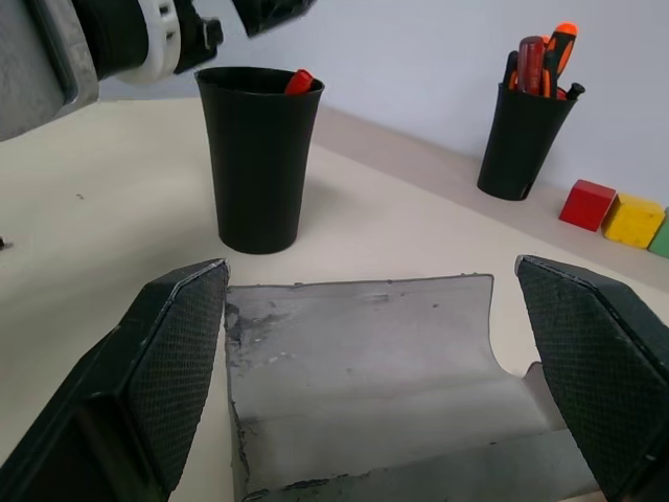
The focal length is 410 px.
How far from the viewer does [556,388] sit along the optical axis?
8.4 centimetres

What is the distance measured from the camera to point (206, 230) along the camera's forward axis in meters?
0.33

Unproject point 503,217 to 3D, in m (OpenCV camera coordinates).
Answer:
(0.181, -0.035, 0.428)

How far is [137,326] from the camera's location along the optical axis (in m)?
0.06

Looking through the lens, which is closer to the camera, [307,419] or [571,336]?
[571,336]

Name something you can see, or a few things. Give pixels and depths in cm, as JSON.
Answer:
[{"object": "black cup", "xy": [258, 156], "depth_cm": 26.4}]

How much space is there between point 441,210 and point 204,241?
0.24 metres

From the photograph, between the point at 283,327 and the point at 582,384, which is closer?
the point at 582,384

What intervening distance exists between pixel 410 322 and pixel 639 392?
0.583ft

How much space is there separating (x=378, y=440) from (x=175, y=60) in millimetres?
186

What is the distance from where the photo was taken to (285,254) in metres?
0.31

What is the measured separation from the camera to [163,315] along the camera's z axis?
6.7cm

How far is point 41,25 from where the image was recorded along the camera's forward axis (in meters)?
0.12

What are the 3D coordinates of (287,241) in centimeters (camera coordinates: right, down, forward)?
(-3.2, -0.7, 32.1)

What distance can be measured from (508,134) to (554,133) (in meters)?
0.05

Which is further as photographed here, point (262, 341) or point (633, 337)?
point (262, 341)

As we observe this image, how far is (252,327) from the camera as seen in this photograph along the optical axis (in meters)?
0.20

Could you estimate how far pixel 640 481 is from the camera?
0.06 metres
